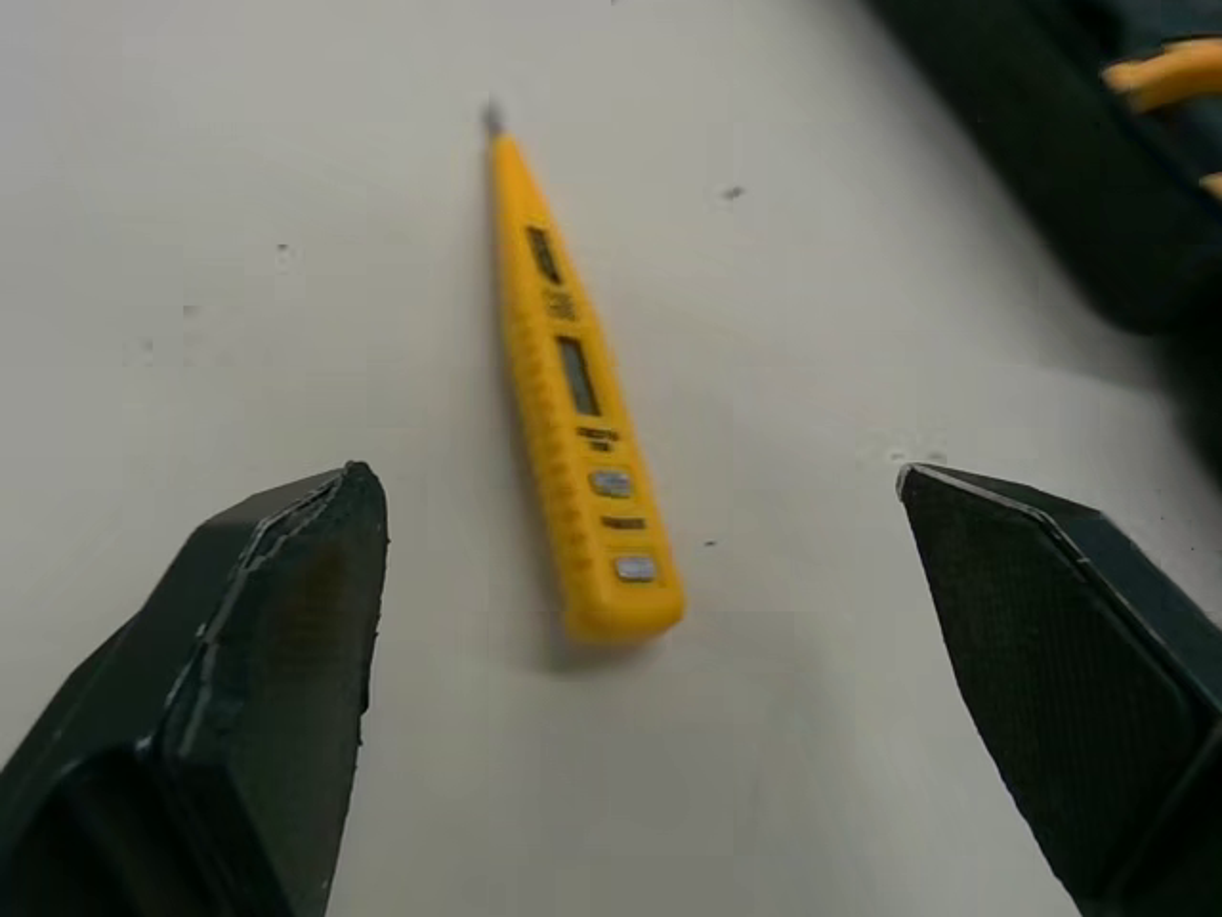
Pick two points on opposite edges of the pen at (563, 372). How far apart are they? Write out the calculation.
Actual size ≈ 1.8 cm
Edge pixels: (513, 384), (614, 362)
Size in pixels = √((614 - 513)² + (384 - 362)²) = 103 px
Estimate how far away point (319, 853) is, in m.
0.068
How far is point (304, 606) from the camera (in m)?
0.070
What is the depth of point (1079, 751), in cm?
6.7
